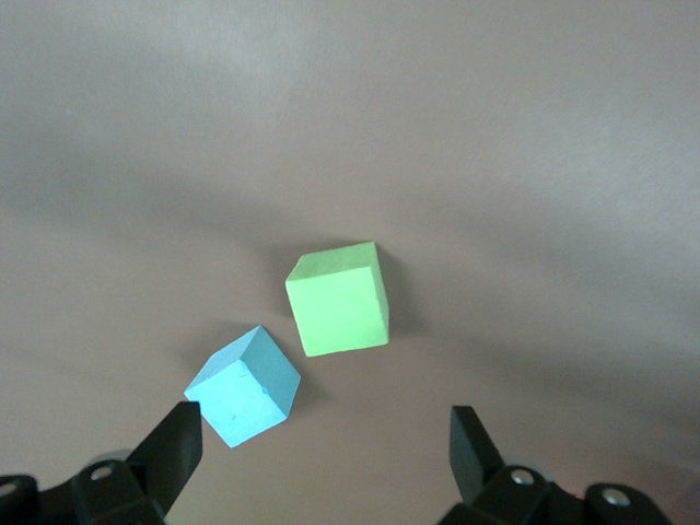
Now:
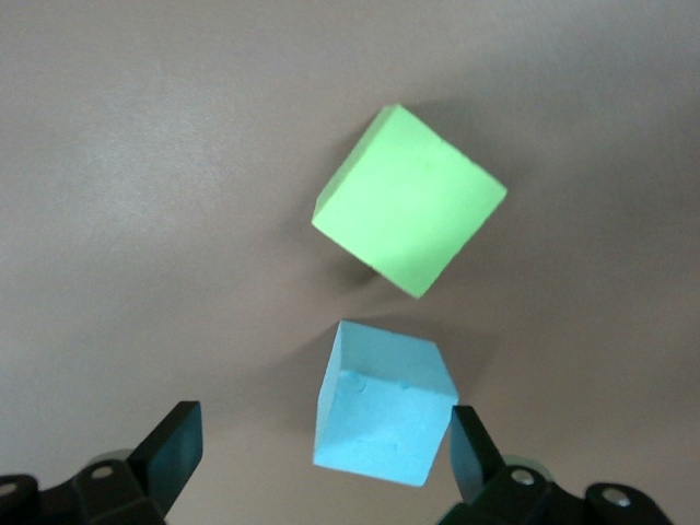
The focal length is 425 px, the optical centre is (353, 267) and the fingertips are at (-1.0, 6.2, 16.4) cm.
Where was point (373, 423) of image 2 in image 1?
[233, 398]
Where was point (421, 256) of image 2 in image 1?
[324, 340]
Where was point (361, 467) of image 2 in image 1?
[208, 416]
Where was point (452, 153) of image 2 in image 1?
[375, 306]
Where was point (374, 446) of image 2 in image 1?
[223, 409]
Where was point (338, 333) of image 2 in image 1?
[253, 331]
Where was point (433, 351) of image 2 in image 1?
[297, 380]
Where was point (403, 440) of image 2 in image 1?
[241, 416]
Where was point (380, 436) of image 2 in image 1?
[231, 406]
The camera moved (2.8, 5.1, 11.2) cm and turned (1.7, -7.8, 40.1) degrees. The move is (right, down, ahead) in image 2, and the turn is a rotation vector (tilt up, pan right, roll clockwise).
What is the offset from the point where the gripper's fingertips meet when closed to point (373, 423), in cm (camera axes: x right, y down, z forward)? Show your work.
Match in image 1: (233, 398)
Lens distortion: small
Corrected for the turn = (233, 398) rotated by (-1.7, 7.8, -40.1) degrees = (403, 437)
Parallax in x = 403 − 373 = 30 px
Pixels from centre = 403 − 353 = 50 px
Depth = (focal length × move right − pixels from centre × move ahead) / parallax = (425 × 2.8 − 50 × 11.2) / 30 = (1190 − 560) / 30 = 630 / 30 = 21.0 cm
Right of the camera = (x − centre x) × depth / focal length = (373 − 353) × 21.0 / 425 = 1.0 cm
Down from the camera = (y − centre y) × depth / focal length = (423 − 267) × 21.0 / 425 = 7.7 cm
From the fingertips = (right, down, depth) − fingertips = (1.0, 7.7, 21.0) − (-1.0, 6.2, 16.4) = (2.0, 1.5, 4.6) cm
If I closed now, would that point be between the fingertips? no
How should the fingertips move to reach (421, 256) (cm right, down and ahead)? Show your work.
Match in image 1: (324, 340)
Lens distortion: small
Corrected for the turn = (324, 340) rotated by (-1.7, 7.8, -40.1) degrees = (436, 335)
Parallax in y = 335 − 256 = 79 px
Pixels from centre = 335 − 267 = 68 px
Depth = (focal length × move down − pixels from centre × move ahead) / parallax = (425 × 5.1 − 68 × 11.2) / 79 = (2167.5 − 761.6) / 79 = 1405.9 / 79 = 17.8 cm
Right of the camera = (x − centre x) × depth / focal length = (421 − 353) × 17.8 / 425 = 2.8 cm
Down from the camera = (y − centre y) × depth / focal length = (256 − 267) × 17.8 / 425 = -0.5 cm
From the fingertips = (right, down, depth) − fingertips = (2.8, -0.5, 17.8) − (-1.0, 6.2, 16.4) = (3.8, -6.7, 1.4) cm
If I closed now, would that point be between the fingertips? no
